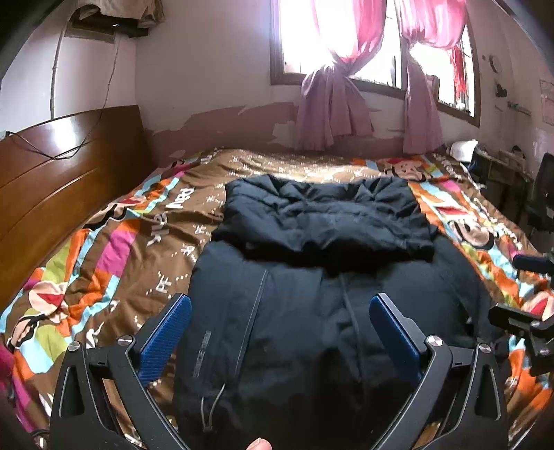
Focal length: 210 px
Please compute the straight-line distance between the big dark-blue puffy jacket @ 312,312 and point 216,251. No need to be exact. 17 cm
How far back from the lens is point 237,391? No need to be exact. 15 cm
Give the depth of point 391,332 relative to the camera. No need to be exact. 8 cm
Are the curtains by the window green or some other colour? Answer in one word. Pink
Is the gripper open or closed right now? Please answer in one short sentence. The gripper is open.
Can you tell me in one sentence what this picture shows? A robot gripper is positioned over a dark padded garment spread out on a bed with a colourful patterned cover, with pink curtains hanging at a bright window behind it.
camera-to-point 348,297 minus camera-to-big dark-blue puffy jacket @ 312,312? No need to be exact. 4 cm
